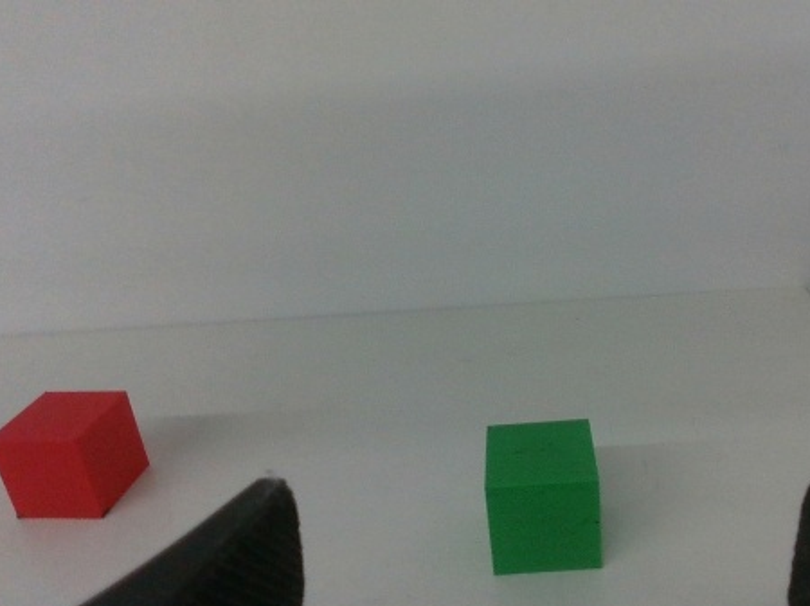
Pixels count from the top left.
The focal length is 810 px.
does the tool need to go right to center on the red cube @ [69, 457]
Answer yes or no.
No.
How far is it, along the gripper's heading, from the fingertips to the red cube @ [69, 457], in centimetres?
26.7 centimetres.
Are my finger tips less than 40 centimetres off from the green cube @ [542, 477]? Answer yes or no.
Yes.
